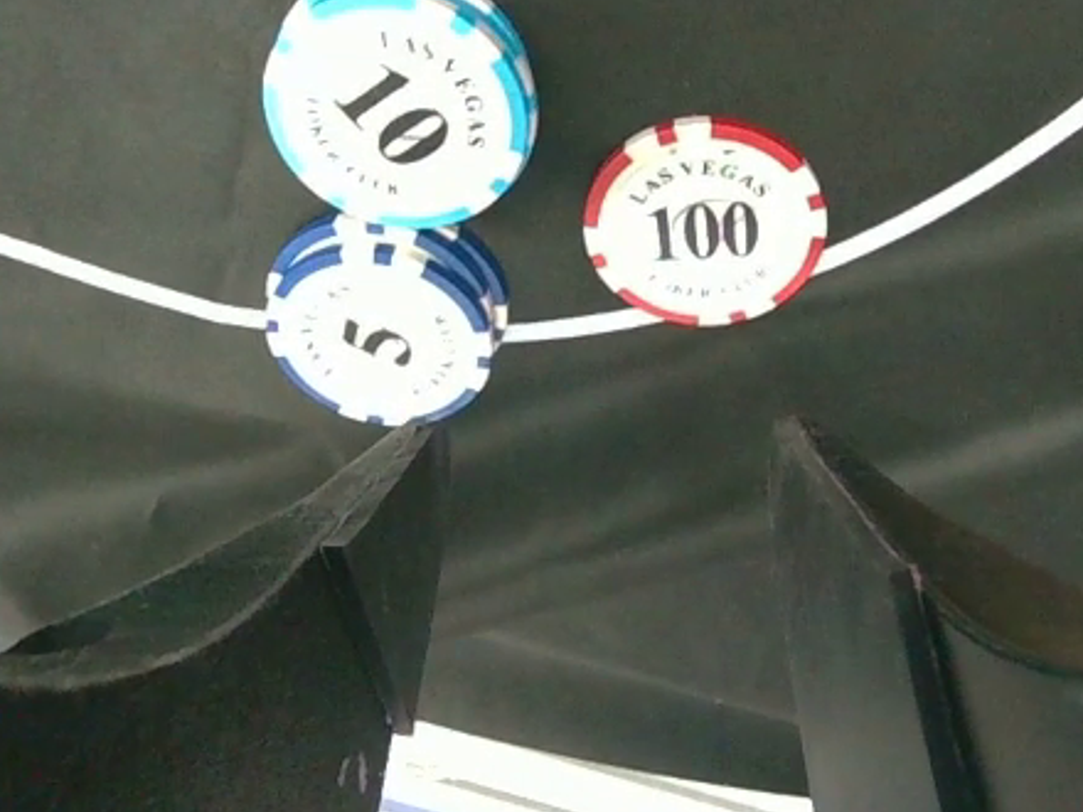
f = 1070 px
the chip at pixel (702, 210) depth value (inches):
7
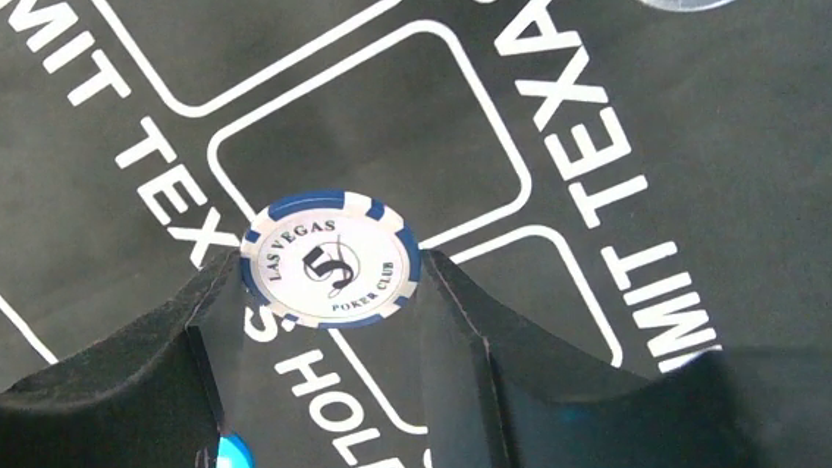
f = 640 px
the chip at pixel (329, 247) depth value (inches):
5
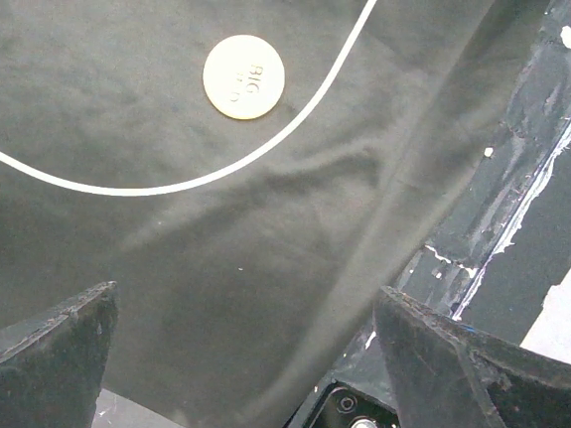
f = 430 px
the yellow disc at pixel (242, 69) depth value (inches):
11
